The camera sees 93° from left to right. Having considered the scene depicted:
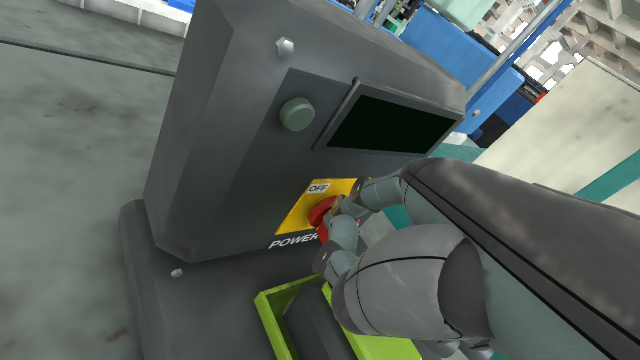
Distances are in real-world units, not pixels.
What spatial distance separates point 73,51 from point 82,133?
0.564ft

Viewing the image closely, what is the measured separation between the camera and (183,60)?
0.18 meters

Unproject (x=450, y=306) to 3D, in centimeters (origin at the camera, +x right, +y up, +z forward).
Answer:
(3.4, -3.3, 7.9)

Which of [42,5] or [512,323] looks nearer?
[512,323]

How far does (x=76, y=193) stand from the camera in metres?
0.28

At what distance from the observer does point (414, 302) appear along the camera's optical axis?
0.280 ft

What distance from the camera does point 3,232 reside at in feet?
0.77

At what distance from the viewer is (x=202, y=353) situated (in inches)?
8.33

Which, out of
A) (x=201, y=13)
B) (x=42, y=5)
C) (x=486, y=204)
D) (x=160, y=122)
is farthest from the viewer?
(x=42, y=5)

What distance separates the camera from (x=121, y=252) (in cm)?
26.9

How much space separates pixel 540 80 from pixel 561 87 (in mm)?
33362

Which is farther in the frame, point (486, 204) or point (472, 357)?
point (472, 357)

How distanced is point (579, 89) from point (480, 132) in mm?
4751

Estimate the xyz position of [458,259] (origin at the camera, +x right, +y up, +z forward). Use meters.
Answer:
(0.037, -0.021, 0.081)

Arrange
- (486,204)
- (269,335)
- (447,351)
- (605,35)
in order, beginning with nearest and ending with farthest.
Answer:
(486,204), (447,351), (269,335), (605,35)

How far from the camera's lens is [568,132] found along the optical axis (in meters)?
0.75

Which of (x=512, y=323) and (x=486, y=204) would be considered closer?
(x=512, y=323)

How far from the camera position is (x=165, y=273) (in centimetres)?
23.6

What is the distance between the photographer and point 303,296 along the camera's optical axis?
0.23 m

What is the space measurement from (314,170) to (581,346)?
17.6 centimetres

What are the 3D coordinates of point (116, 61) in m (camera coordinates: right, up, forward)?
(-0.304, 0.177, 0.454)

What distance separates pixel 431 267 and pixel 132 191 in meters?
0.33

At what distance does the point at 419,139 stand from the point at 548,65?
135.300ft
